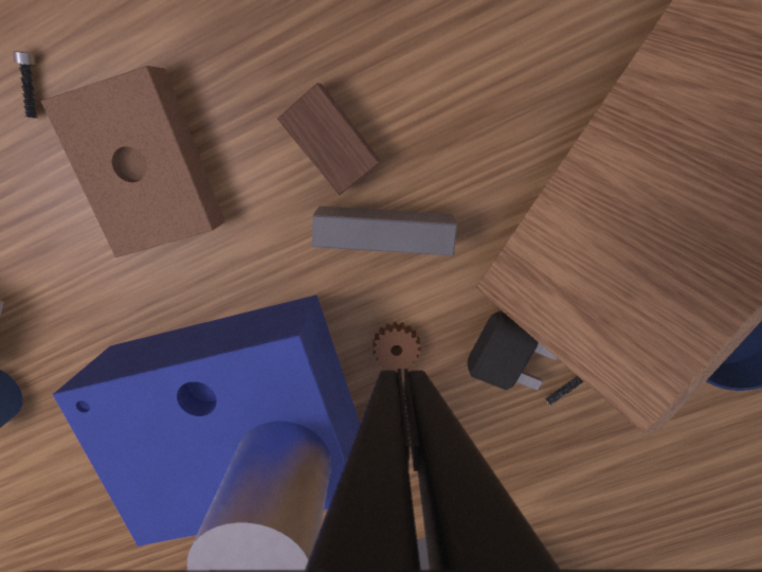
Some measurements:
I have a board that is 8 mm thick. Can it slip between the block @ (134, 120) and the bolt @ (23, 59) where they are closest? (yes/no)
Yes.
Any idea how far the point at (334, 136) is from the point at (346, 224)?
About 44 mm.
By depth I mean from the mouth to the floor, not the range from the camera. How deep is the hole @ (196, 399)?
About 14 mm.
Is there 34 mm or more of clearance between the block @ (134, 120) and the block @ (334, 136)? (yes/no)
Yes.
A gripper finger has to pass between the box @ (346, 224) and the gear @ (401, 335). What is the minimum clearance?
About 50 mm.
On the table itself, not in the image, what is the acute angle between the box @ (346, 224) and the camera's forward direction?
About 88°.
